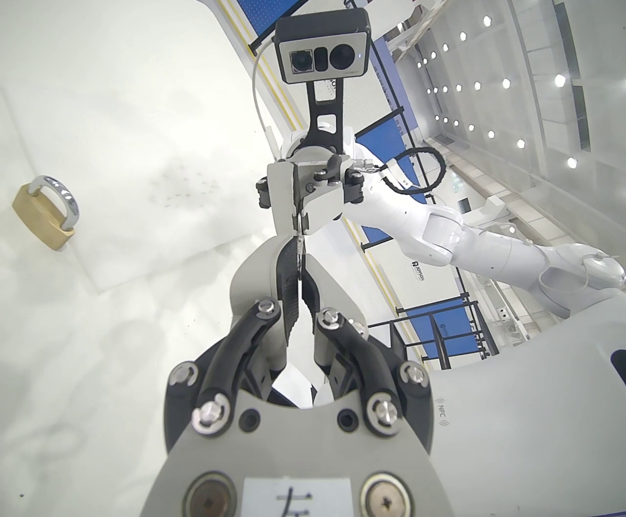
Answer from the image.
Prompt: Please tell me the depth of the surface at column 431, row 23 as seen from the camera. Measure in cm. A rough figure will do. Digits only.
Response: 437

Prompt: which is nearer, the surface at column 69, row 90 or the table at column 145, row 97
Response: surface at column 69, row 90

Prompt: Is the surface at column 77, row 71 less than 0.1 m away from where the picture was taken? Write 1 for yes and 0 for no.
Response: 0

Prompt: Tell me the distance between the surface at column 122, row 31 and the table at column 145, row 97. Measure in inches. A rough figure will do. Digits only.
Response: 4

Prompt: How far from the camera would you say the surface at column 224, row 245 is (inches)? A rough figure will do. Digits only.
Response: 13

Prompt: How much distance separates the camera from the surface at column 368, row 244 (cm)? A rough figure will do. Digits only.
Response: 358

